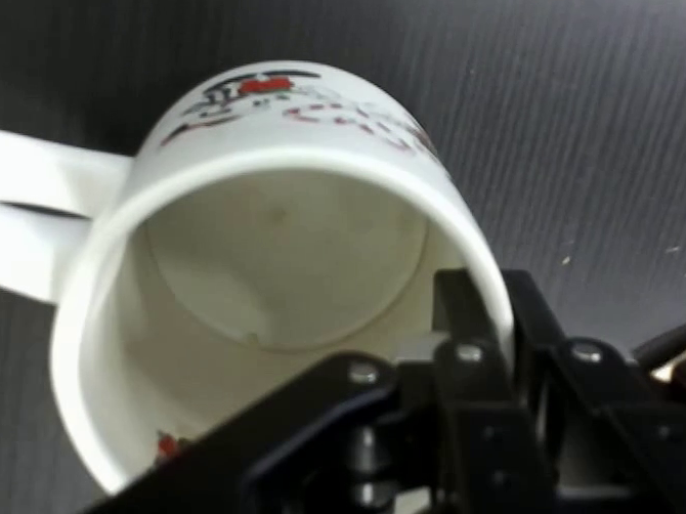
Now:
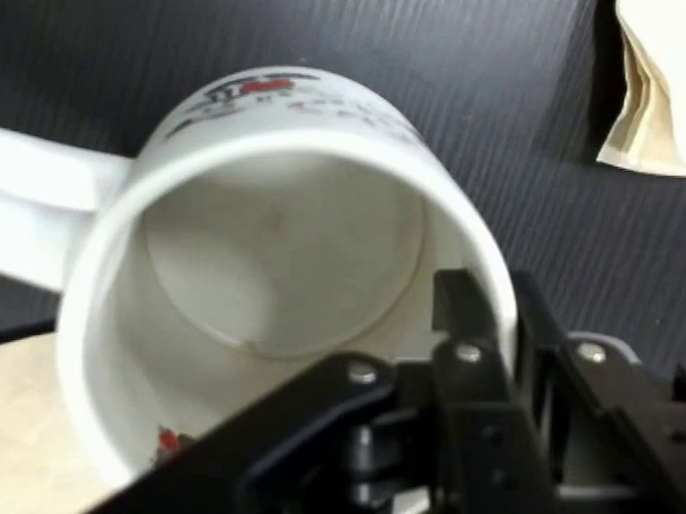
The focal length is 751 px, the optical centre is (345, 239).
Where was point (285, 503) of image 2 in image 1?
on the gripper
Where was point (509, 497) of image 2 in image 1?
on the gripper
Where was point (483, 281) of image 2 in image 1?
moved
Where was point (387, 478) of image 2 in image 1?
on the gripper
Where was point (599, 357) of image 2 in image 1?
on the gripper
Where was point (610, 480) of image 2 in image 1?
on the gripper
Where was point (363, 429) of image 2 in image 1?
on the gripper
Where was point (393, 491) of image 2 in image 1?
on the gripper
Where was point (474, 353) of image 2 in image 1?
on the gripper
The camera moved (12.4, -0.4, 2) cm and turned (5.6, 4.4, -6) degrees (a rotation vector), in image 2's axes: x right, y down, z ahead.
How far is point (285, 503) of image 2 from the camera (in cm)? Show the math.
Match in image 1: it moves with the camera, so can't triangulate
Depth: about 10.3 cm
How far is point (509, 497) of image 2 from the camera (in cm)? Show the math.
Match in image 1: it moves with the camera, so can't triangulate
Depth: about 8.6 cm
